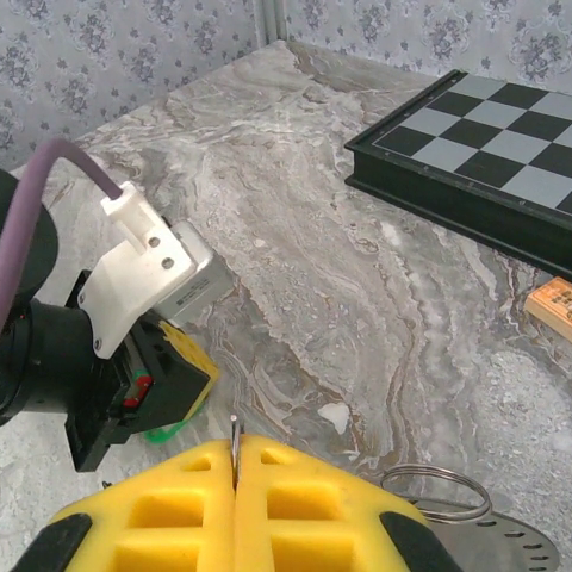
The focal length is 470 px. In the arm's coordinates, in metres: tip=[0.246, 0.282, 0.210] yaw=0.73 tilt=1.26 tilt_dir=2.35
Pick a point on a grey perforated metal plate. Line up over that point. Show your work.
Grey perforated metal plate: at (495, 548)
Spot straight below the gripper: below the image
Gap right in the image ≈ 0.098 m
Gap up in the image ≈ 0.030 m
Image right, in the arm's axes = (cos(yaw), sin(yaw)) = (cos(0.73), sin(0.73)) = (0.745, 0.667)
Image up, in the arm's axes = (-sin(yaw), cos(yaw)) = (-0.667, 0.745)
Move = gap right × image right + gap up × image up = 0.098 × (0.745, 0.667) + 0.030 × (-0.667, 0.745) = (0.053, 0.088) m
New position = tip + move = (0.246, 0.282) + (0.053, 0.088) = (0.299, 0.370) m
Length of the move = √(0.053² + 0.088²) = 0.103 m
Lined up to begin with (within 0.02 m)? 0.103 ≥ 0.02, so no
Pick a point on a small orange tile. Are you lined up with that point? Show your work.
Small orange tile: at (567, 312)
Spot straight below the gripper: below the image
Gap right in the image ≈ 0.196 m
Gap up in the image ≈ 0.162 m
Image right, in the arm's axes = (cos(yaw), sin(yaw)) = (cos(0.73), sin(0.73)) = (0.745, 0.667)
Image up, in the arm's axes = (-sin(yaw), cos(yaw)) = (-0.667, 0.745)
Move = gap right × image right + gap up × image up = 0.196 × (0.745, 0.667) + 0.162 × (-0.667, 0.745) = (0.038, 0.251) m
New position = tip + move = (0.246, 0.282) + (0.038, 0.251) = (0.284, 0.533) m
Length of the move = √(0.038² + 0.251²) = 0.254 m
Lined up (within 0.02 m)? 0.254 ≥ 0.02, so no
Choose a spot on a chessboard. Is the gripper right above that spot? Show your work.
Chessboard: at (514, 154)
Spot straight below the gripper: below the image
Gap right in the image ≈ 0.218 m
Gap up in the image ≈ 0.305 m
Image right, in the arm's axes = (cos(yaw), sin(yaw)) = (cos(0.73), sin(0.73)) = (0.745, 0.667)
Image up, in the arm's axes = (-sin(yaw), cos(yaw)) = (-0.667, 0.745)
Move = gap right × image right + gap up × image up = 0.218 × (0.745, 0.667) + 0.305 × (-0.667, 0.745) = (-0.041, 0.373) m
New position = tip + move = (0.246, 0.282) + (-0.041, 0.373) = (0.205, 0.655) m
Length of the move = √((-0.041)² + 0.373²) = 0.375 m
Lined up (within 0.02 m)? 0.375 ≥ 0.02, so no
